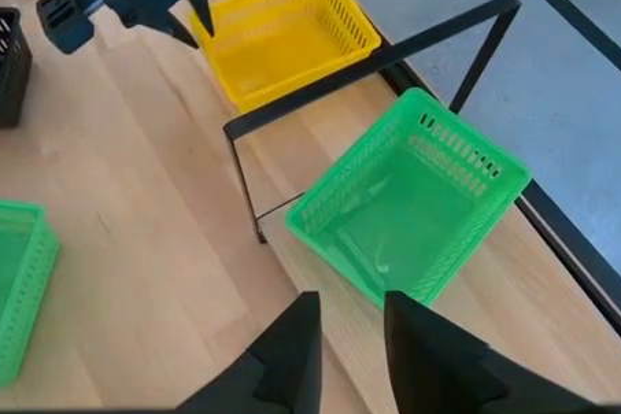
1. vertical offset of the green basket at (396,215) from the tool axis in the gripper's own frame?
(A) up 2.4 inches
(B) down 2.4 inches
B
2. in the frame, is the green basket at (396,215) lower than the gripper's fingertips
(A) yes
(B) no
B
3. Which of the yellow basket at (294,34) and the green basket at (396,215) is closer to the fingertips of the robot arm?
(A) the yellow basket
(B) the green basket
B
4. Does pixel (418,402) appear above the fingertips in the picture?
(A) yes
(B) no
B
